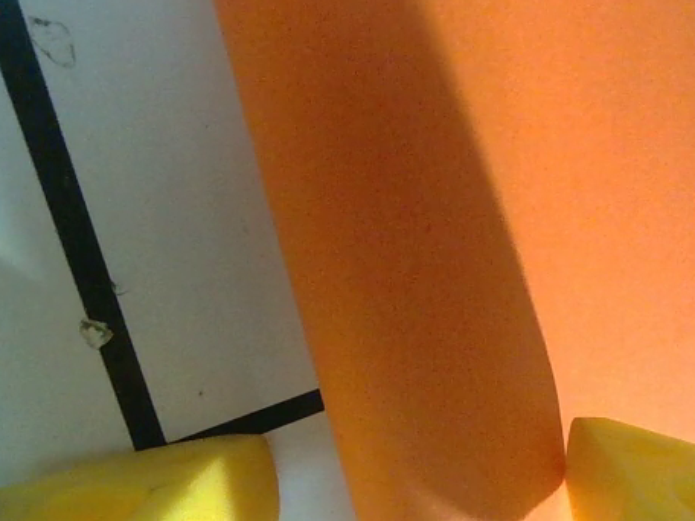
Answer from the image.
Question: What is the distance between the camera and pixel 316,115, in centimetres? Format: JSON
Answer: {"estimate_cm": 7.9}

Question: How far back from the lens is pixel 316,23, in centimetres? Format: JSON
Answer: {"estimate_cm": 7.5}

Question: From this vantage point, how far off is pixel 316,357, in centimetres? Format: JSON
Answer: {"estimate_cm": 9.0}

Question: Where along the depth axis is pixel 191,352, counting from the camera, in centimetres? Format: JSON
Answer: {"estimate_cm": 8.5}

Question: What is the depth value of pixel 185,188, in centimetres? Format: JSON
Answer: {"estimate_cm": 7.8}

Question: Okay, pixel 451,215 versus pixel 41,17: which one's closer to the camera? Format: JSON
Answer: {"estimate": "pixel 41,17"}

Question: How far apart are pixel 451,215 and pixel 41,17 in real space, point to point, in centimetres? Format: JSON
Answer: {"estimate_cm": 5.7}

